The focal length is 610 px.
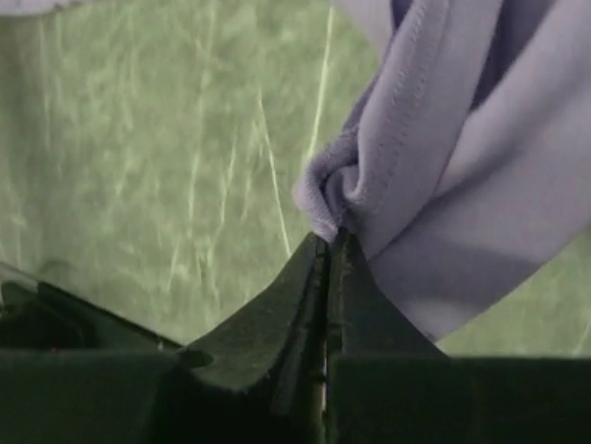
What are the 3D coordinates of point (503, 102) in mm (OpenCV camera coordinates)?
(53, -30, 150)

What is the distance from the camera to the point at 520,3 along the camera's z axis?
0.520 ft

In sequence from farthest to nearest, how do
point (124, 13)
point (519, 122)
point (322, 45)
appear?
point (124, 13), point (322, 45), point (519, 122)

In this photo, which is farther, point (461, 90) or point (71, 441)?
point (461, 90)

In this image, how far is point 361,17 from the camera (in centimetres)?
20.5

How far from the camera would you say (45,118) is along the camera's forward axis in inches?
18.54

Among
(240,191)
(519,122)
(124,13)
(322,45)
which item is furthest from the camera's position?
(124,13)

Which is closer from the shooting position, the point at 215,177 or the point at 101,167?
the point at 215,177

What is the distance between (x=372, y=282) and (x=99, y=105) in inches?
12.93

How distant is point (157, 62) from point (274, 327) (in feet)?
0.887

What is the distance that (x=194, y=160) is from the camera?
324 millimetres

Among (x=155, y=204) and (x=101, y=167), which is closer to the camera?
(x=155, y=204)

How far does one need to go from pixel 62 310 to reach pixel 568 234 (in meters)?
0.461

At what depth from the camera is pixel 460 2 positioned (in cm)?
15.5

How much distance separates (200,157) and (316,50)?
0.351ft

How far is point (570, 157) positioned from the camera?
0.148 m

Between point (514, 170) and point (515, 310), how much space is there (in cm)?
6.1

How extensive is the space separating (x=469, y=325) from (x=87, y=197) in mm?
317

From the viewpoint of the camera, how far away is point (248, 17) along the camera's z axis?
0.263 meters

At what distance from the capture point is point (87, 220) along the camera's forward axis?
455mm

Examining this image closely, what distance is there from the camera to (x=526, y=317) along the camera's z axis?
19.3cm

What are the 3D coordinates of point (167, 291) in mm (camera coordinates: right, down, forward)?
(-77, 42, 384)

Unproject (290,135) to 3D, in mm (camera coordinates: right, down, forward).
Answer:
(-2, -37, 261)
